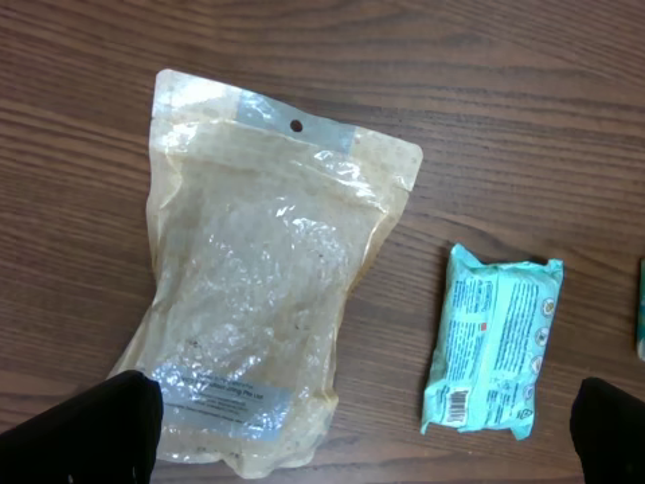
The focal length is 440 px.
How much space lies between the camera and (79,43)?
27.2cm

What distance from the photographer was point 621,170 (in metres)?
0.291

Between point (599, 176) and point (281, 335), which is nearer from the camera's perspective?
point (281, 335)

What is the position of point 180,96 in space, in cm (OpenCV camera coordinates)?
(-7.8, -8.0, 24.8)

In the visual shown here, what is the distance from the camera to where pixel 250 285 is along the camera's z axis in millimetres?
251

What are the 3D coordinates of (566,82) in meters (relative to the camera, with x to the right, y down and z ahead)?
(0.168, -0.110, 0.285)

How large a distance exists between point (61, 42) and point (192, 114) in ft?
0.319

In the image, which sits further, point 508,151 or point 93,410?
point 508,151

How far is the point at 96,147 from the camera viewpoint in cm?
27.7

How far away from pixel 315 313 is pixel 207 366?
6.7cm

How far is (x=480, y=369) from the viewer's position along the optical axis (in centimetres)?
27.6

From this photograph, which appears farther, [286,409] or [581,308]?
[581,308]

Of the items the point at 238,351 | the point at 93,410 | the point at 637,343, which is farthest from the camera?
the point at 637,343

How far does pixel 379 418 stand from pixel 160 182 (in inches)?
8.19

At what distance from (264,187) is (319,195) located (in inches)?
1.25

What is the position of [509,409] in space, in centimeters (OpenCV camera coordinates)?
(12.6, 11.2, 28.1)

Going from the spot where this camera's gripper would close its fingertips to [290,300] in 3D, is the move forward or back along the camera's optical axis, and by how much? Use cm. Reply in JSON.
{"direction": "forward", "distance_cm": 16.0}

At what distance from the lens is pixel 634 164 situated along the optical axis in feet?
0.956

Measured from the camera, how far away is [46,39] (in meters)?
0.271

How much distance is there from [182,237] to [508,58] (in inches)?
9.36

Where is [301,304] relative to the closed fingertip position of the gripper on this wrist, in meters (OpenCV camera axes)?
(-0.019, 0.002, 0.160)

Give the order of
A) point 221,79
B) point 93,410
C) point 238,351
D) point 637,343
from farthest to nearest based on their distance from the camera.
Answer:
point 637,343 → point 221,79 → point 238,351 → point 93,410

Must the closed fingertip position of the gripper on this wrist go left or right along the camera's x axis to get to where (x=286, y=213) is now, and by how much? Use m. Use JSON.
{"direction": "left", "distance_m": 0.027}

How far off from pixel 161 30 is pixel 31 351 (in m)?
0.214

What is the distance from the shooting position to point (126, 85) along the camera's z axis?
0.902ft

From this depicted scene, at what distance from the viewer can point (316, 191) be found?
257 millimetres

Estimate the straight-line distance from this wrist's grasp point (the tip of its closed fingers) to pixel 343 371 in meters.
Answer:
0.207
